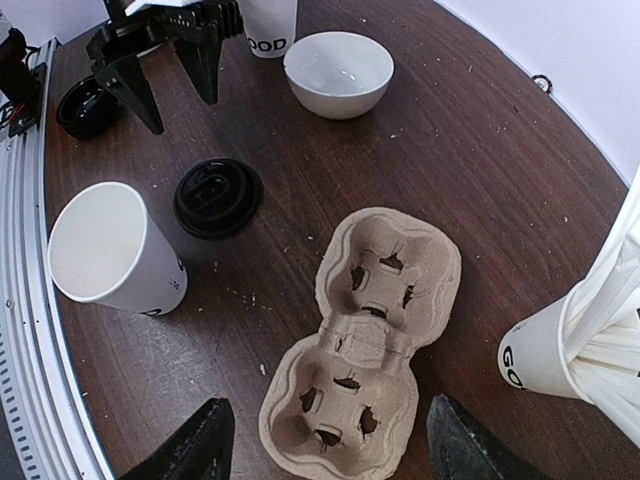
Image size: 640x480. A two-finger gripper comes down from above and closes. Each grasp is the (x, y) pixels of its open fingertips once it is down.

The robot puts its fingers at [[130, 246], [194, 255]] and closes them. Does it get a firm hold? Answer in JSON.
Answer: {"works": true}

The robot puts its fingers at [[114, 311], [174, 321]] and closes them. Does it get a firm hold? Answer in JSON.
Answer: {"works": false, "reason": "finger_hits_object"}

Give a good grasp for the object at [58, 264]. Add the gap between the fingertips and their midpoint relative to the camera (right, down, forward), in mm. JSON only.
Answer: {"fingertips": [[109, 322], [166, 212]], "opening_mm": 90, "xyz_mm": [-132, 20, 213]}

